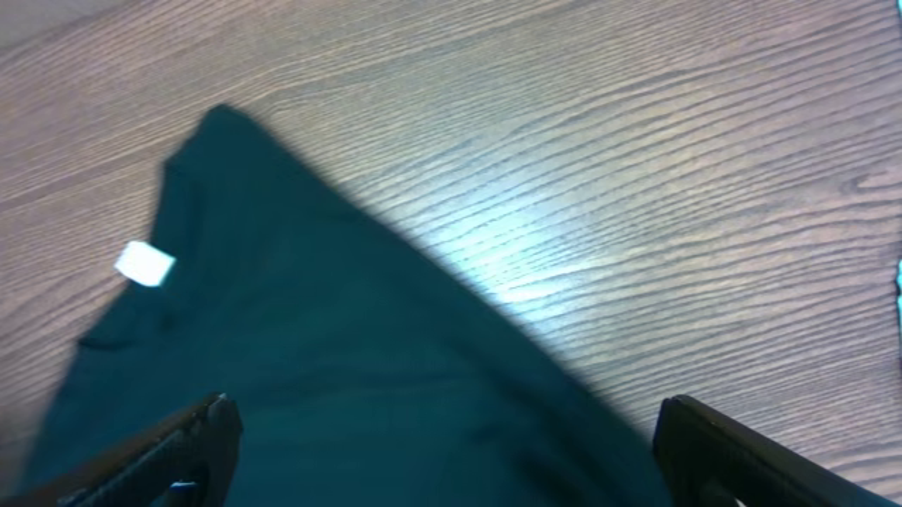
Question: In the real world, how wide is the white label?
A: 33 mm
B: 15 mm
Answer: A

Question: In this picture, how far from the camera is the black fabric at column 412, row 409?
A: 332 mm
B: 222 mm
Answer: A

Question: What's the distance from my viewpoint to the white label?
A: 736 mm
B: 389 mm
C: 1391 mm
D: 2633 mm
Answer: B

